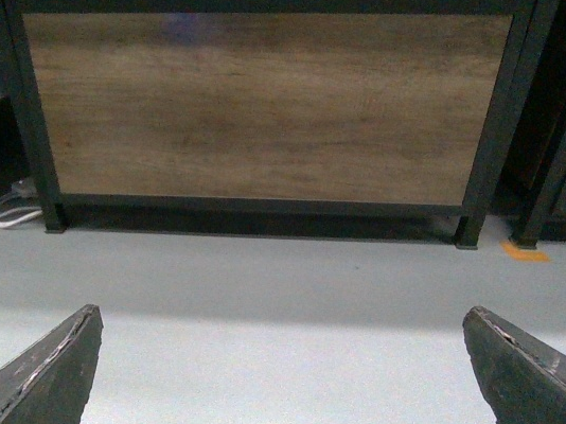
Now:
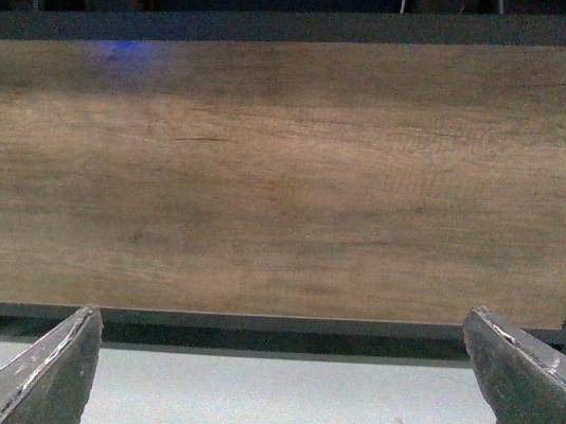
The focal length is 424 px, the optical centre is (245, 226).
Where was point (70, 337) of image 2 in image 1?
on the gripper
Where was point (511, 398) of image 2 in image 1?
on the gripper
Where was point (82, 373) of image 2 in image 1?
on the gripper
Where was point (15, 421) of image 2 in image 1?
on the gripper
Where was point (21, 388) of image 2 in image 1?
on the gripper
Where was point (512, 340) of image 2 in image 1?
on the gripper
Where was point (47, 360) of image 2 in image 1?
on the gripper
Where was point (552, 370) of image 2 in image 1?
on the gripper
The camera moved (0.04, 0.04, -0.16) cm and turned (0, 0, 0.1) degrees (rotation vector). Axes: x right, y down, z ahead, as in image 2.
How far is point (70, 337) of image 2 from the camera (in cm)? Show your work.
Same point in image 1: it moves with the camera, so can't triangulate
Estimated depth ~ 8.5 cm
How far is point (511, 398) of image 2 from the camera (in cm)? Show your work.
Same point in image 1: it moves with the camera, so can't triangulate
Estimated depth ~ 8.5 cm
